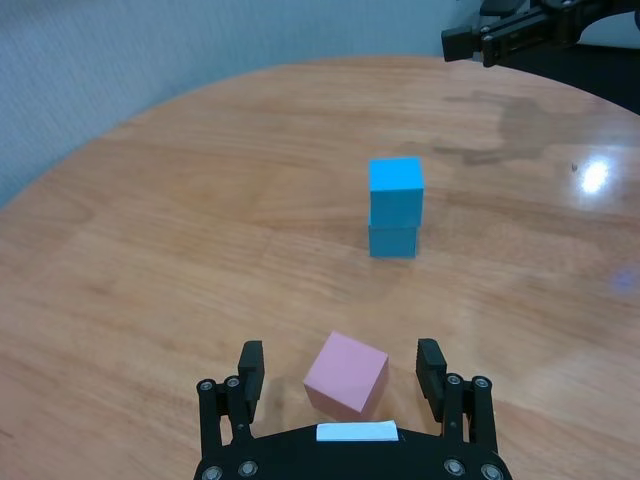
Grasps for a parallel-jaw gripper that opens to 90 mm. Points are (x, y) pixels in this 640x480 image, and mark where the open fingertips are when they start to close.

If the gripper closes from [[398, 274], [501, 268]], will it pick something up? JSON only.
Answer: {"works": false, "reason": "misses"}

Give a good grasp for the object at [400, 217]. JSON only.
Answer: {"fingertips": [[353, 212], [438, 211]]}

